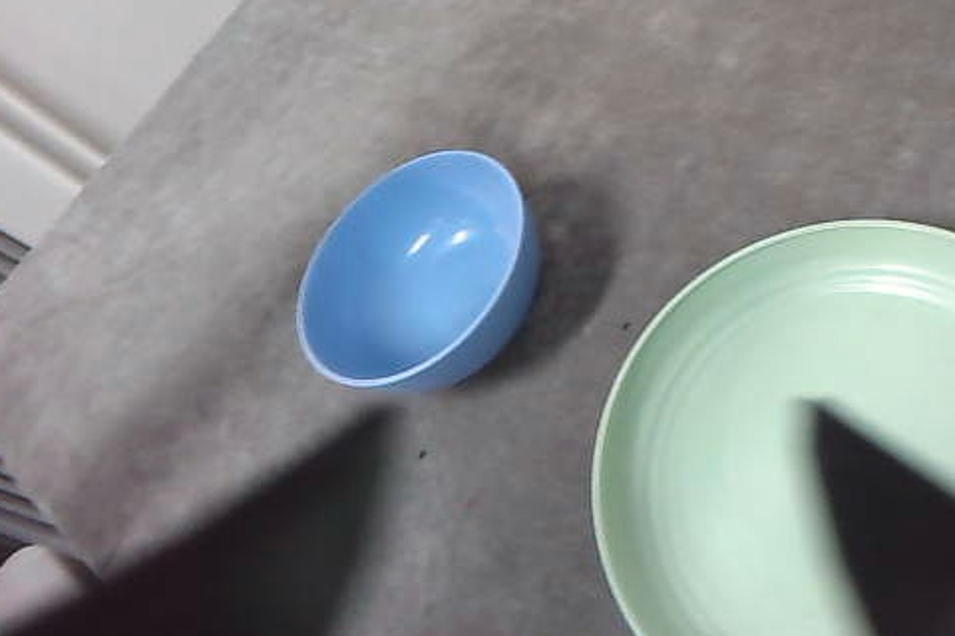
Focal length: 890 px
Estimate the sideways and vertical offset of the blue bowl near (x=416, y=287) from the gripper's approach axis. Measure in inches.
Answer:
left: 4, down: 6
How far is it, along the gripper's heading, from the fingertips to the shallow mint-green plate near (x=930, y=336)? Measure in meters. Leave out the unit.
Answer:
0.22
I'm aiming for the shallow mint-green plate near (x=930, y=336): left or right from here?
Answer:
right
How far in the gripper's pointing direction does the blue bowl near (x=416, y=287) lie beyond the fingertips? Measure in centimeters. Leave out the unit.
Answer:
35
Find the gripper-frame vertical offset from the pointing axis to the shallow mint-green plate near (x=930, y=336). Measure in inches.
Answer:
down: 4
